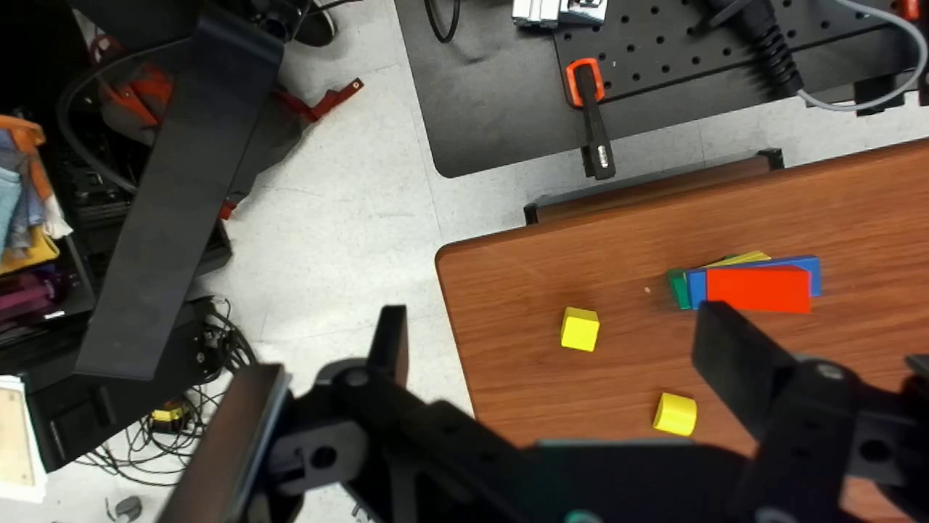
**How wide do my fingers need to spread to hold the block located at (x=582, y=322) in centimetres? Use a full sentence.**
In reality, the block located at (x=582, y=322) is 3.2 centimetres wide.

